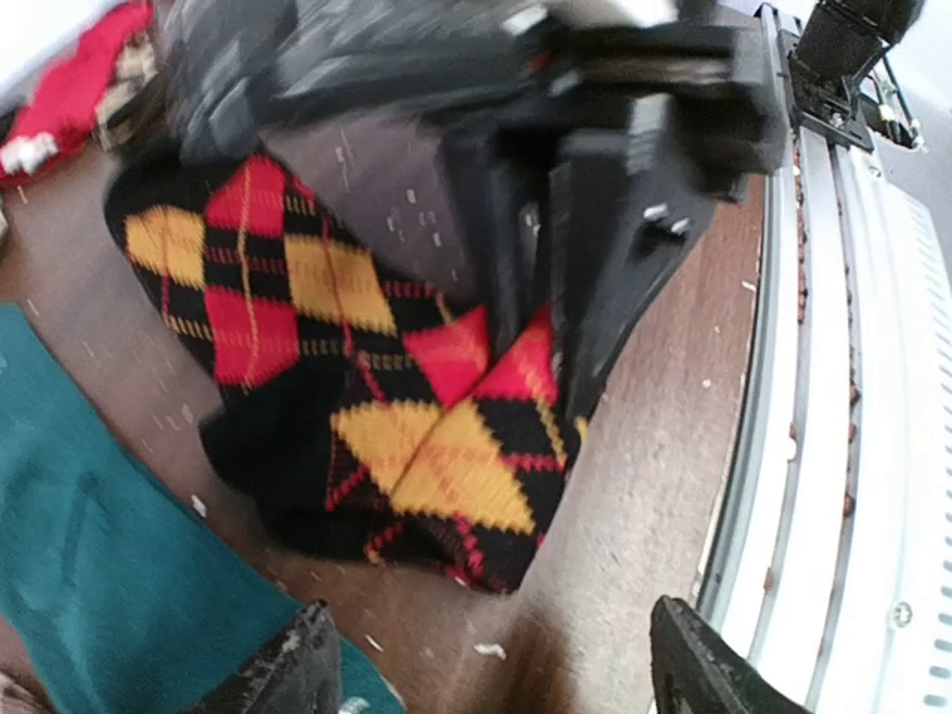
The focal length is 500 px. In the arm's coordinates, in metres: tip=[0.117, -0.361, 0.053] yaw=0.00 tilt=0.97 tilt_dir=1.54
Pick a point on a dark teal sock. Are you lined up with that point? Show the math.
Dark teal sock: pixel (134, 609)
Spot straight below the gripper: (489, 631)
Error right in the image ≈ -0.105 m
Error up in the image ≈ -0.007 m, ignoring height (the point only appears above the landing spot because of the viewpoint)
Image right, in the arm's axes = (cos(yaw), sin(yaw)) = (cos(0.00), sin(0.00)) = (1.000, 0.000)
Image up, in the arm's axes = (-sin(yaw), cos(yaw)) = (0.000, 1.000)
Move = error right × image right + error up × image up = -0.105 × (1.000, 0.000) + (-0.007) × (0.000, 1.000) = (-0.105, -0.007) m
New position = tip + move = (0.117, -0.361) + (-0.105, -0.007) = (0.012, -0.368) m
Distance to move = √((-0.105)² + (-0.007)²) = 0.105 m
Lined up (within 0.02 m)? 0.105 ≥ 0.02, so no
